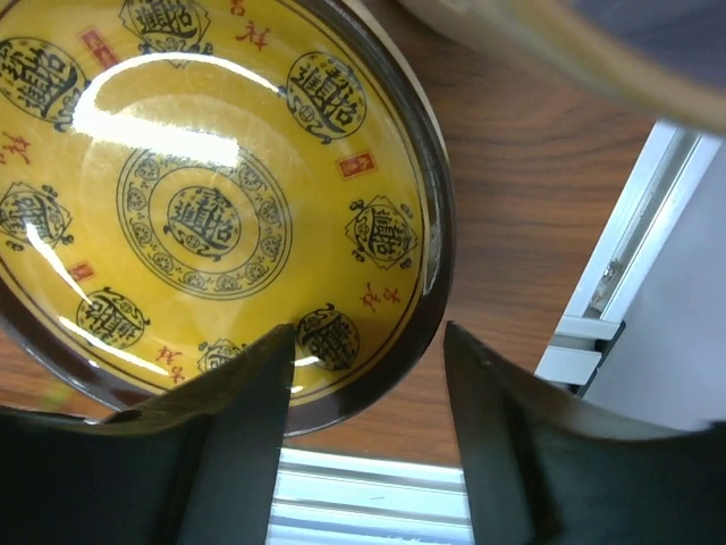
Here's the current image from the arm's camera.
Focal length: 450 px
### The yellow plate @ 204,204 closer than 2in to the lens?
No

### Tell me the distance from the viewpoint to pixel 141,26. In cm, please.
11cm

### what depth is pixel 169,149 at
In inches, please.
5in

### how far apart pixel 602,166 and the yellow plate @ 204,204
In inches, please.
5in

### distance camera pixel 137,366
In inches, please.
6in

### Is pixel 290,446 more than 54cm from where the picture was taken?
No

